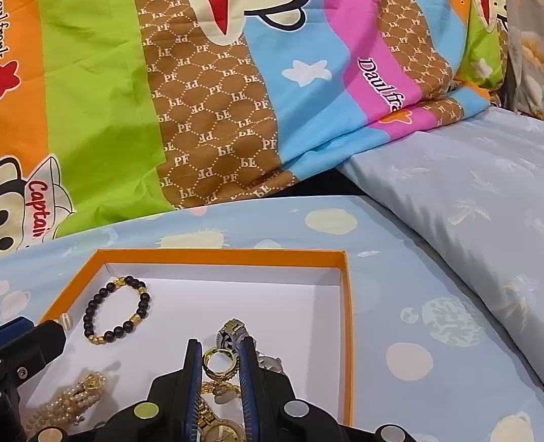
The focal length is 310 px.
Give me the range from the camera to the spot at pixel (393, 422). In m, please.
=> 0.133
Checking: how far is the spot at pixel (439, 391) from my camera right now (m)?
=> 0.144
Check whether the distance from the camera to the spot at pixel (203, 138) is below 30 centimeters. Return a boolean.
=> False
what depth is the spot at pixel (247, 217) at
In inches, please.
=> 12.7
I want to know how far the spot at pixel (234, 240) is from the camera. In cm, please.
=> 29.0
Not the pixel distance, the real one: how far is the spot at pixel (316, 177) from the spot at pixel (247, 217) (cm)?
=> 11.0
